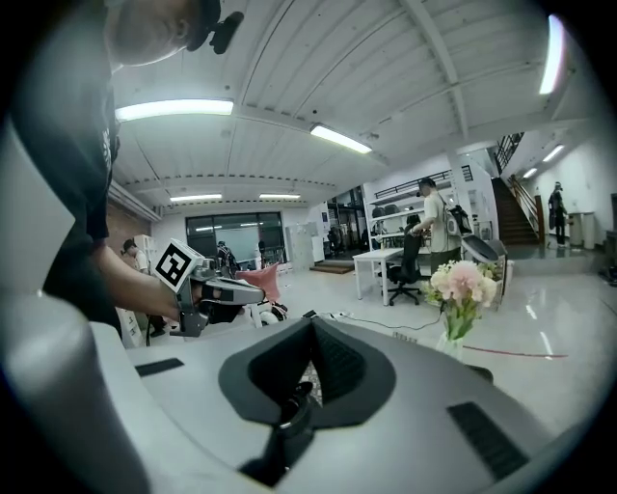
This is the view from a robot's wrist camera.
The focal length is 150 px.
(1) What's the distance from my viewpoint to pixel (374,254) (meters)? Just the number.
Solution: 2.27
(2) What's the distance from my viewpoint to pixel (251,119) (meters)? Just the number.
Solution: 1.30
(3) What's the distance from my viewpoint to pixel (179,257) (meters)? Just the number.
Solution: 0.18
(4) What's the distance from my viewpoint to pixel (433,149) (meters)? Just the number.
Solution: 2.22
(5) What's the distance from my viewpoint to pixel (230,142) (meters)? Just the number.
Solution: 1.86
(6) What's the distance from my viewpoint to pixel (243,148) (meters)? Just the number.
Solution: 2.09
